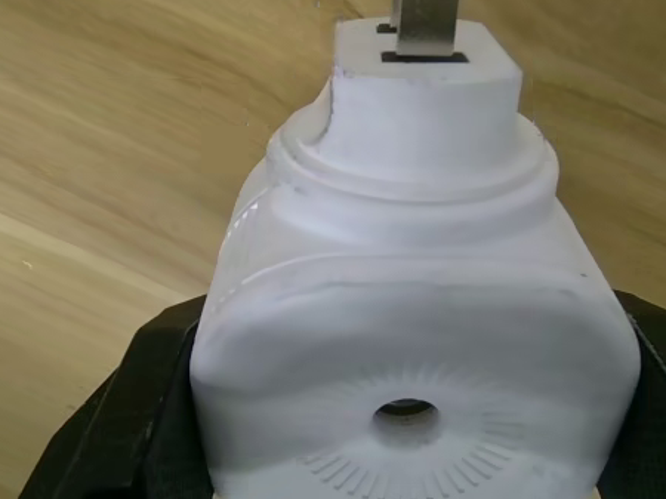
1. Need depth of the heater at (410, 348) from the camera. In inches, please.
2.6 in.
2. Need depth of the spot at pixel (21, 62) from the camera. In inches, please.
5.0 in.
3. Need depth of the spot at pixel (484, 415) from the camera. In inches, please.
2.9 in.
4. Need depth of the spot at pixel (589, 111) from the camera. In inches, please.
4.5 in.
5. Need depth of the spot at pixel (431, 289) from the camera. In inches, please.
2.4 in.
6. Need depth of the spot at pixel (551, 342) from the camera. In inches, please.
2.6 in.
